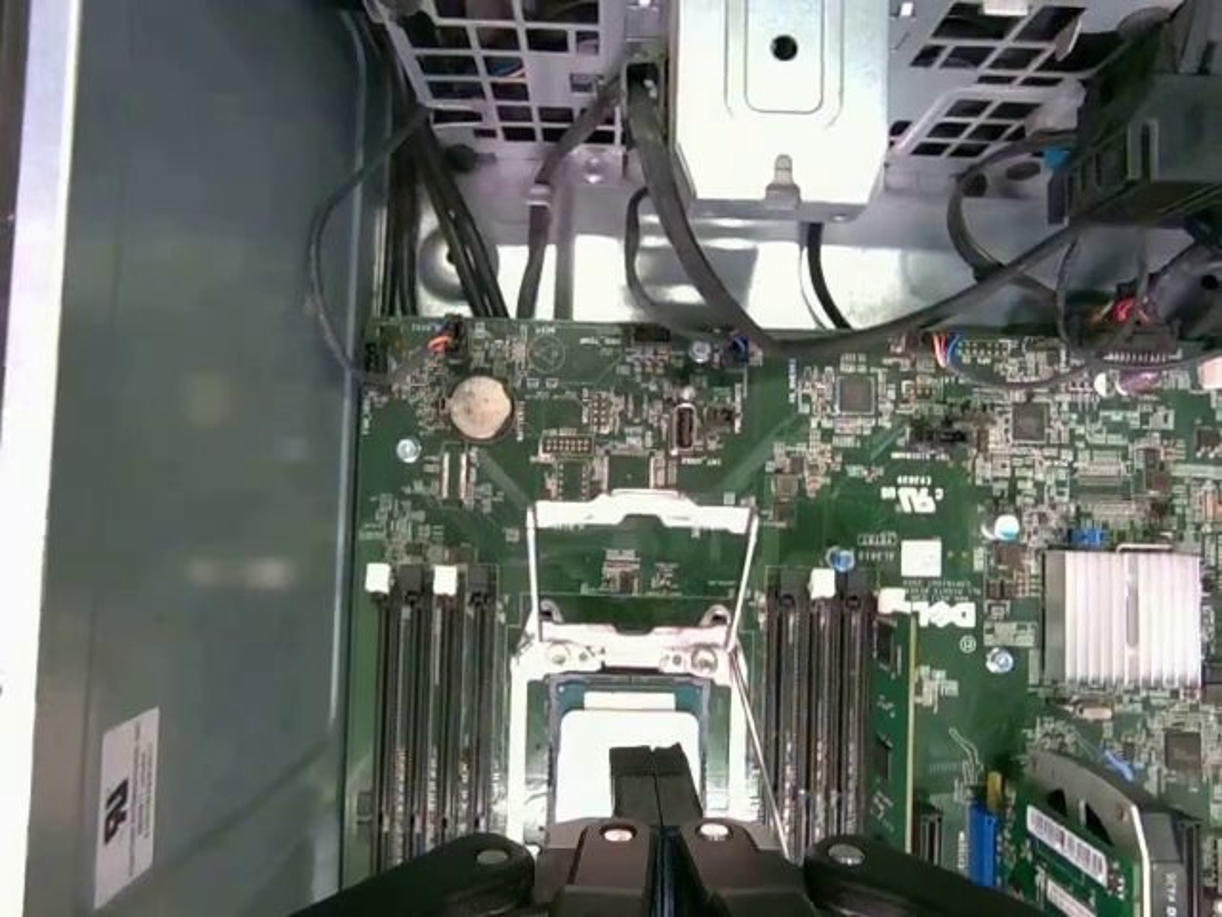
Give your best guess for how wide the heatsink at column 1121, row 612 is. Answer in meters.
Approx. 0.048 m.

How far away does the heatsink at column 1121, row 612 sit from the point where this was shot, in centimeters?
Approx. 23.7 cm.

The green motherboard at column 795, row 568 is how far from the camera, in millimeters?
Approx. 246 mm.

